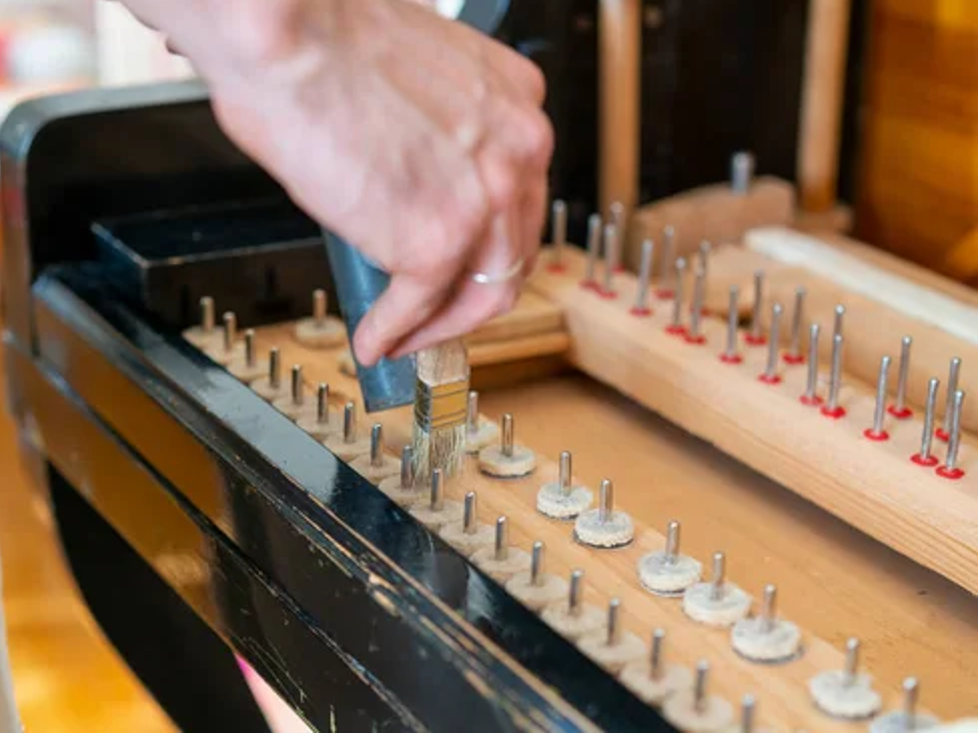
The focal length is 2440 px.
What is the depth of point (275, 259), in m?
1.107
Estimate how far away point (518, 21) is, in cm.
118.0
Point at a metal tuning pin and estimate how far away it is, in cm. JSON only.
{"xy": [928, 427], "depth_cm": 92.7}
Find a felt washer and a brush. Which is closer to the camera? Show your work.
Felt washer: at (658, 685), depth ~ 78.7 cm
Brush: at (439, 409), depth ~ 88.5 cm
Comparison: 78.7 < 88.5
Closer: felt washer
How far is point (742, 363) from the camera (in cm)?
102.3
